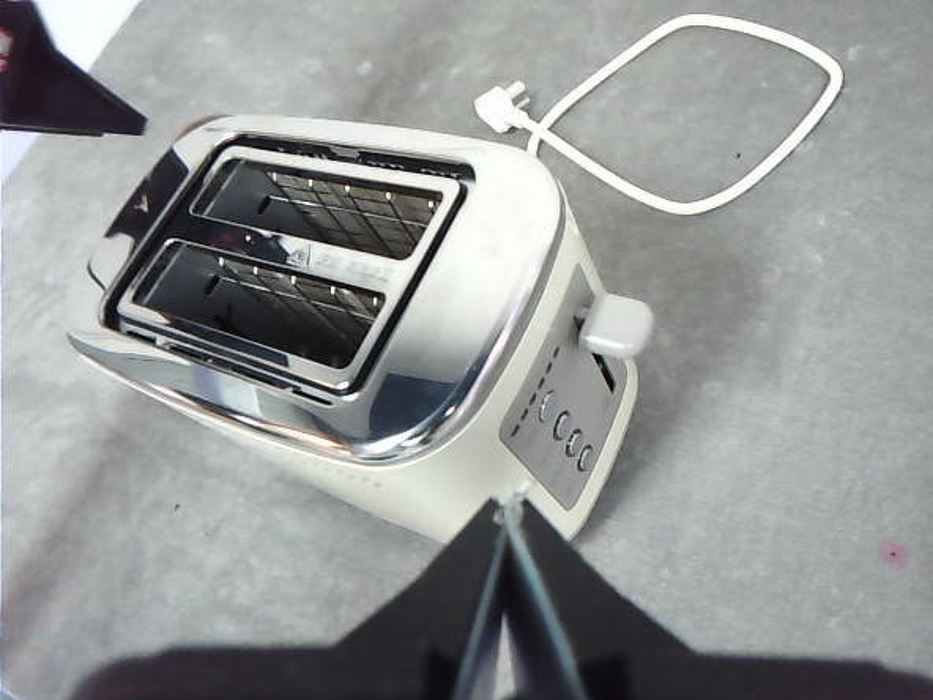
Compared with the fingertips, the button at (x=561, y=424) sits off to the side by 2cm to the right.
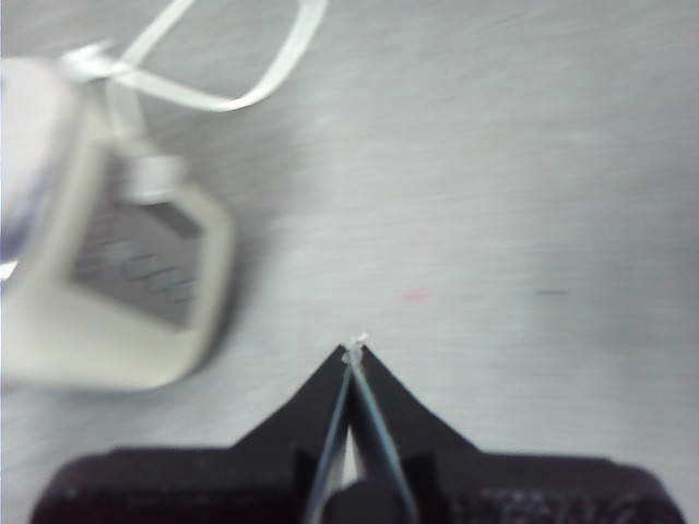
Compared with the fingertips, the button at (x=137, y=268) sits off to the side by 13cm to the left.
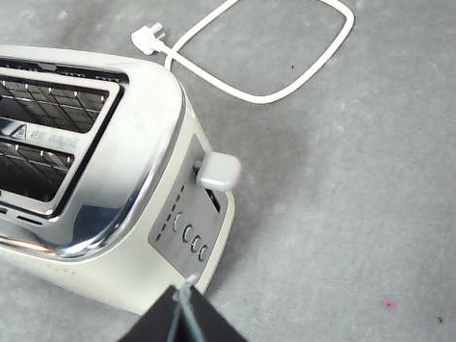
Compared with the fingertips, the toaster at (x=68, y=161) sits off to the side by 8cm to the left.
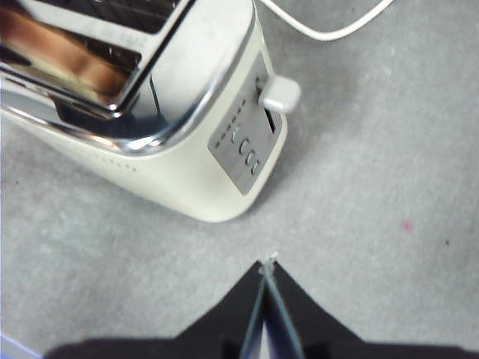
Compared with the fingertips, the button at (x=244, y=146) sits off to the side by 2cm to the left.
